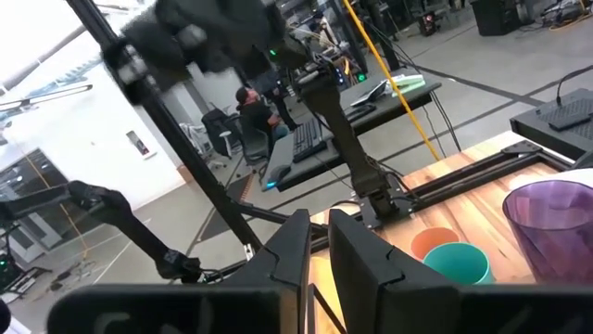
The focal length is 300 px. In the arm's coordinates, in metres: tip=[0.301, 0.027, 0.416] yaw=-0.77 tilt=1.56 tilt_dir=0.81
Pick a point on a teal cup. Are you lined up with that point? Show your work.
Teal cup: pixel (456, 259)
Where the gripper would land, going straight down: below the picture
Error right in the picture ≈ 0.091 m
Error up in the picture ≈ 0.238 m
Picture right, in the arm's axes = (cos(yaw), sin(yaw)) = (cos(-0.77), sin(-0.77)) = (0.718, -0.696)
Picture up, in the arm's axes = (-sin(yaw), cos(yaw)) = (0.696, 0.718)
Move = error right · picture right + error up · picture up = 0.091 · (0.718, -0.696) + 0.238 · (0.696, 0.718) = (0.231, 0.108) m
New position = tip + move = (0.301, 0.027) + (0.231, 0.108) = (0.532, 0.135) m
Length of the move = √(0.231² + 0.108²) = 0.255 m
Lined up (within 0.02 m)? 0.255 ≥ 0.02, so no
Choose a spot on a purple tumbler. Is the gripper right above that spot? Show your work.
Purple tumbler: pixel (547, 207)
Where the gripper would land, going straight down: below the picture
Error right in the picture ≈ 0.224 m
Error up in the picture ≈ 0.252 m
Picture right, in the arm's axes = (cos(yaw), sin(yaw)) = (cos(-0.77), sin(-0.77)) = (0.718, -0.696)
Picture up, in the arm's axes = (-sin(yaw), cos(yaw)) = (0.696, 0.718)
Move = error right · picture right + error up · picture up = 0.224 · (0.718, -0.696) + 0.252 · (0.696, 0.718) = (0.336, 0.025) m
New position = tip + move = (0.301, 0.027) + (0.336, 0.025) = (0.637, 0.052) m
Length of the move = √(0.336² + 0.025²) = 0.337 m
Lined up (within 0.02 m)? 0.337 ≥ 0.02, so no
